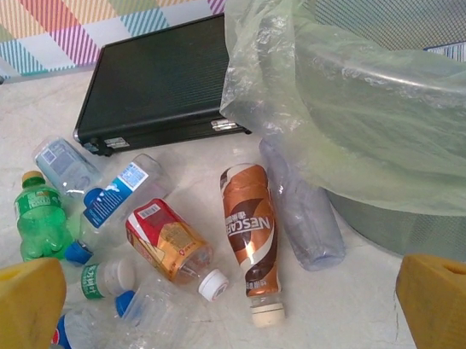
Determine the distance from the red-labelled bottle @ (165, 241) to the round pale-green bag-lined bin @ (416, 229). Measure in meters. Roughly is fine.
0.24 m

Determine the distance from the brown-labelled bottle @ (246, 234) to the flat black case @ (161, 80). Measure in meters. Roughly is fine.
0.27 m

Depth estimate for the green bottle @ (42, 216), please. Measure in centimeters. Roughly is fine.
45 cm

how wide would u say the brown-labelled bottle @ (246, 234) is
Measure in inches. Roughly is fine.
2 in

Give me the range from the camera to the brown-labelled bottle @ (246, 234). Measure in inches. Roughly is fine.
13 in

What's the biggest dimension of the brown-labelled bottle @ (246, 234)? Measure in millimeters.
163 mm

